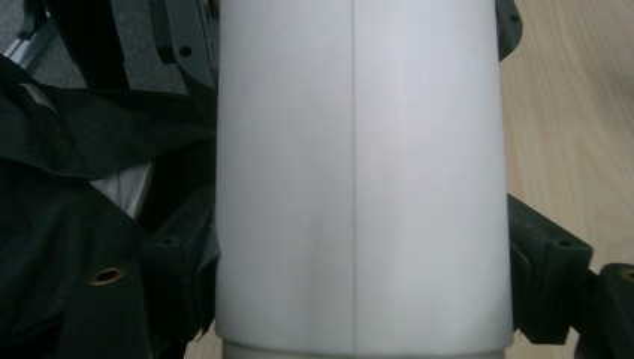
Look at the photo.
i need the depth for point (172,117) 376 mm.
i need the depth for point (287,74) 65 mm.
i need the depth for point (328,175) 63 mm.
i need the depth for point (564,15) 319 mm.
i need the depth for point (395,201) 62 mm.
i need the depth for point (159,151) 291 mm.
